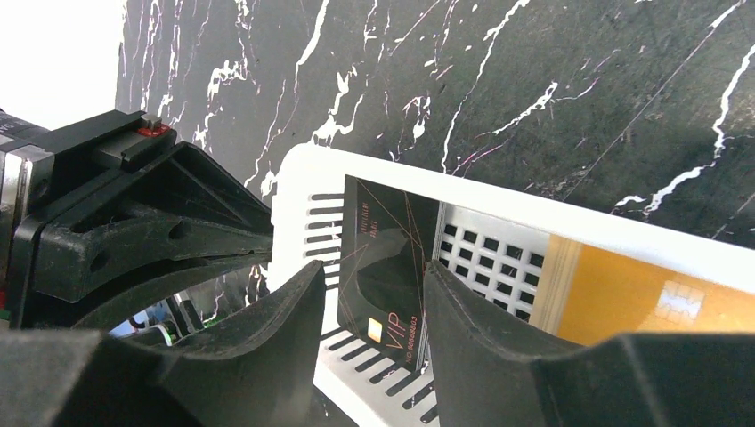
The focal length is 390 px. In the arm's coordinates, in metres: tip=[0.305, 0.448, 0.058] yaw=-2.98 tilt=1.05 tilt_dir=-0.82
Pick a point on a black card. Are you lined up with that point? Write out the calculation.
Black card: at (389, 215)
Spot straight below the gripper: (412, 258)
Gap right in the image ≈ -0.010 m
Gap up in the image ≈ 0.018 m
Image right, in the arm's axes = (cos(yaw), sin(yaw)) = (cos(-2.98), sin(-2.98)) = (-0.987, -0.161)
Image up, in the arm's axes = (-sin(yaw), cos(yaw)) = (0.161, -0.987)
Move = gap right · image right + gap up · image up = -0.010 · (-0.987, -0.161) + 0.018 · (0.161, -0.987) = (0.013, -0.016) m
New position = tip + move = (0.305, 0.448) + (0.013, -0.016) = (0.318, 0.432) m
Distance to move = √(0.013² + (-0.016)²) = 0.021 m
Lined up (within 0.02 m)? 0.021 ≥ 0.02, so no
